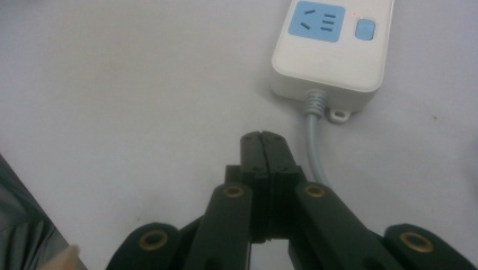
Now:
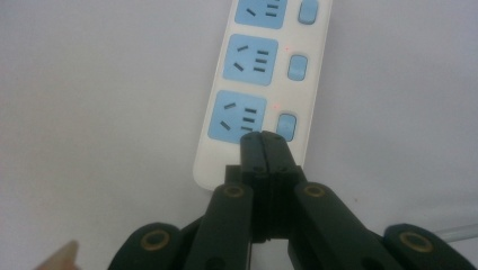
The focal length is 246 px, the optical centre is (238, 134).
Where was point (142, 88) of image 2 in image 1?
[215, 17]
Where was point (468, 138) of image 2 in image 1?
out of view
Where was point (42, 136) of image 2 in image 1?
[113, 50]
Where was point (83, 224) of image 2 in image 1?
[140, 126]
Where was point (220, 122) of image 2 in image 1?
[300, 22]
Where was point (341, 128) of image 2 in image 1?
[411, 55]
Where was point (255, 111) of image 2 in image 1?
[334, 16]
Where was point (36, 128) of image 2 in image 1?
[109, 44]
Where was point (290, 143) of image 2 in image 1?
[371, 41]
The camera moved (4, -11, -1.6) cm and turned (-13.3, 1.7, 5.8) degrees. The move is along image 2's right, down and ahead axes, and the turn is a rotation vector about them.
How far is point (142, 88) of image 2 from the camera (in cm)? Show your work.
Same point in image 1: (215, 17)
Lens distortion: small
With the camera's turn undone = (215, 17) rotated by (13.3, -1.7, -5.8) degrees = (187, -60)
Parallax in y = -60 - 88 = -148 px
Pixels from centre = -60 - 134 = -194 px
Depth = (focal length * move down - pixels from centre * move ahead) / parallax = (246 * (-11) - (-194) * (-1.6)) / (-148) = (-2706 - 310.4) / (-148) = -3016.4 / (-148) = 20.4 cm
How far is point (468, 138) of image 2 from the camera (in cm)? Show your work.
Same point in image 1: out of view, so can't triangulate
Depth ~ 17.7 cm
